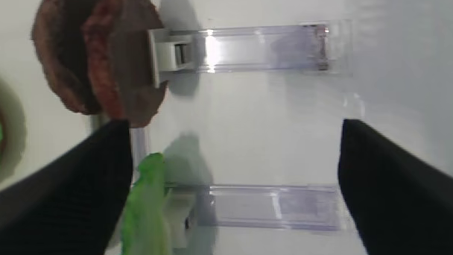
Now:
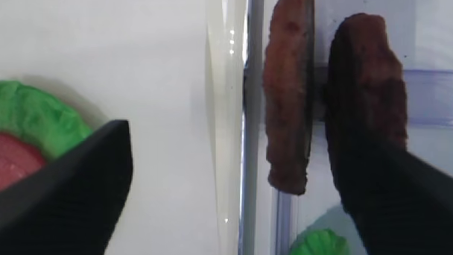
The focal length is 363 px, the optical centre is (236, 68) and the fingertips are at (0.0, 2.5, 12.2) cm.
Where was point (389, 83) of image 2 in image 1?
[94, 27]
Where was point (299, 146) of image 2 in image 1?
[57, 74]
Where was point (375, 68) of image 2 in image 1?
[93, 19]
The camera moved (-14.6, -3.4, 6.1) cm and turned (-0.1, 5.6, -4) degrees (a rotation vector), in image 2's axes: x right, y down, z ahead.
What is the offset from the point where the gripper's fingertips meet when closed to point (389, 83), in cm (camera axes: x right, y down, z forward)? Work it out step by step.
Same point in image 1: (94, 27)
Lens distortion: small
Without the rotation = (94, 27) rotated by (0.1, -5.6, 4) degrees = (55, 13)
Disparity in x = 55 - 389 = -334 px
Pixels from centre = 55 - 236 = -181 px
Depth = (focal length * move right - pixels from centre * move ahead) / disparity = (363 * (-14.6) - (-181) * 6.1) / (-334) = (-5299.8 - (-1104.1)) / (-334) = -4195.7 / (-334) = 12.6 cm
Right of the camera = (x - centre x) * depth / focal length = (389 - 236) * 12.6 / 363 = 5.3 cm
Down from the camera = (y - centre y) * depth / focal length = (83 - 68) * 12.6 / 363 = 0.5 cm
From the fingertips = (right, down, depth) - fingertips = (5.3, 0.5, 12.6) - (0.0, 2.5, 12.2) = (5.3, -2.0, 0.4) cm
Between the fingers? no
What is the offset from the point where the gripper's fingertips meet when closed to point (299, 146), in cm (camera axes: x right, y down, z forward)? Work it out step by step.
Same point in image 1: (57, 74)
Lens distortion: small
Without the rotation = (57, 74) rotated by (0.1, -5.6, 4) degrees = (11, 59)
Disparity in x = 11 - 299 = -288 px
Pixels from centre = 11 - 236 = -225 px
Depth = (focal length * move right - pixels from centre * move ahead) / disparity = (363 * (-14.6) - (-225) * 6.1) / (-288) = (-5299.8 - (-1372.5)) / (-288) = -3927.3 / (-288) = 13.6 cm
Right of the camera = (x - centre x) * depth / focal length = (299 - 236) * 13.6 / 363 = 2.4 cm
Down from the camera = (y - centre y) * depth / focal length = (146 - 68) * 13.6 / 363 = 2.9 cm
From the fingertips = (right, down, depth) - fingertips = (2.4, 2.9, 13.6) - (0.0, 2.5, 12.2) = (2.4, 0.4, 1.4) cm
Between the fingers? maybe
